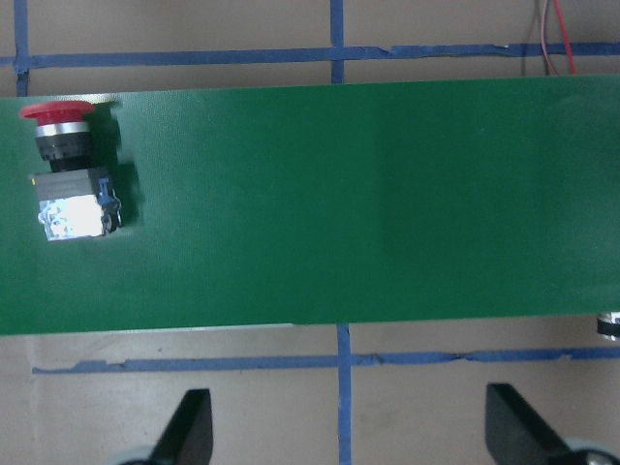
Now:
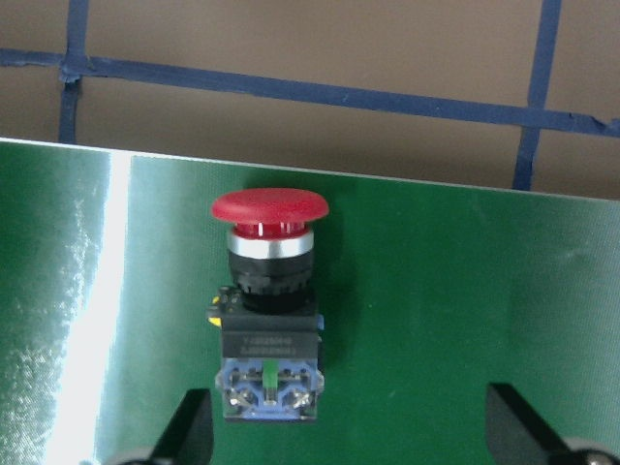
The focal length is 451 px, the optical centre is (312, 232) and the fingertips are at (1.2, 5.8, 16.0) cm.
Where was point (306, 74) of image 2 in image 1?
[179, 46]
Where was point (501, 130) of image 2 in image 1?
[317, 64]
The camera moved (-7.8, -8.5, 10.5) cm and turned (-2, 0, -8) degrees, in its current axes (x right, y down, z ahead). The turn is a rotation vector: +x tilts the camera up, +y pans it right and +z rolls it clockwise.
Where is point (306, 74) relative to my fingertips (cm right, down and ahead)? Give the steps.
In image 1: (179, 46)
Lens distortion: small
Without the rotation = (179, 46) rotated by (2, 0, 8) degrees = (206, 10)
Shift in x = 206 − 306 = -100 px
Pixels from centre = 206 − 312 = -106 px
Depth = (focal length × move right − pixels from centre × move ahead) ÷ shift = (451 × (-7.8) − (-106) × 10.5) ÷ (-100) = (-3517.8 − (-1113)) ÷ (-100) = -2404.8 ÷ (-100) = 24.0 cm
Right of the camera = (x − centre x) × depth ÷ focal length = (306 − 312) × 24.0 ÷ 451 = -0.3 cm
Down from the camera = (y − centre y) × depth ÷ focal length = (74 − 232) × 24.0 ÷ 451 = -8.4 cm
From the fingertips = (right, down, depth) − fingertips = (-0.3, -8.4, 24.0) − (1.2, 5.8, 16.0) = (-1.5, -14.2, 8.0) cm
Between the fingers? no
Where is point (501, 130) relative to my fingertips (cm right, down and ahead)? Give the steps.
In image 1: (317, 64)
Lens distortion: small
Without the rotation = (317, 64) rotated by (2, 0, 8) degrees = (342, 48)
Shift in x = 342 − 501 = -159 px
Pixels from centre = 342 − 312 = 30 px
Depth = (focal length × move right − pixels from centre × move ahead) ÷ shift = (451 × (-7.8) − 30 × 10.5) ÷ (-159) = (-3517.8 − 315) ÷ (-159) = -3832.8 ÷ (-159) = 24.1 cm
Right of the camera = (x − centre x) × depth ÷ focal length = (501 − 312) × 24.1 ÷ 451 = 10.1 cm
Down from the camera = (y − centre y) × depth ÷ focal length = (130 − 232) × 24.1 ÷ 451 = -5.5 cm
From the fingertips = (right, down, depth) − fingertips = (10.1, -5.5, 24.1) − (1.2, 5.8, 16.0) = (8.9, -11.3, 8.1) cm
Between the fingers? no
